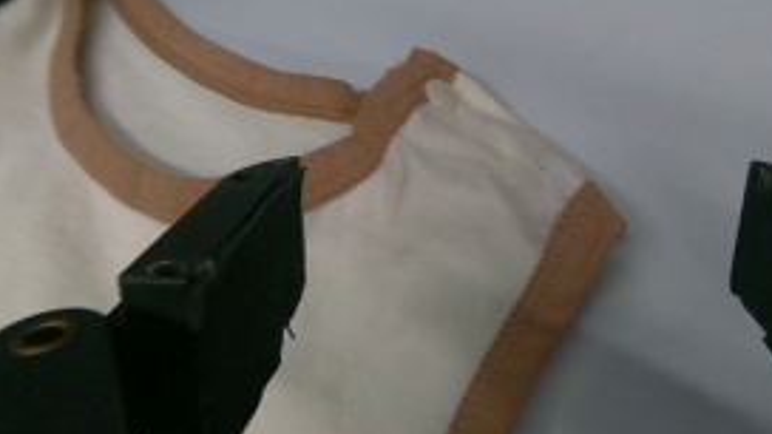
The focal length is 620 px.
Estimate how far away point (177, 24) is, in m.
0.18
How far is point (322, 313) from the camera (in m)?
0.14
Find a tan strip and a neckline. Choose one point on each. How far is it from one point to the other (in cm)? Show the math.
Tan strip: at (586, 231), depth ~ 13.3 cm
Neckline: at (151, 191), depth ~ 15.2 cm
Gap across the image ~ 10.3 cm
Depth gap = 15.2 - 13.3 = 1.9 cm
Straight-line distance = sqrt(gap across the image**2 + depth gap**2) = sqrt(10.3**2 + 1.9**2) = 10.5 cm
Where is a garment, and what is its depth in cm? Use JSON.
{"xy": [61, 126], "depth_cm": 16.6}
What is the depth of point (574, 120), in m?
0.16
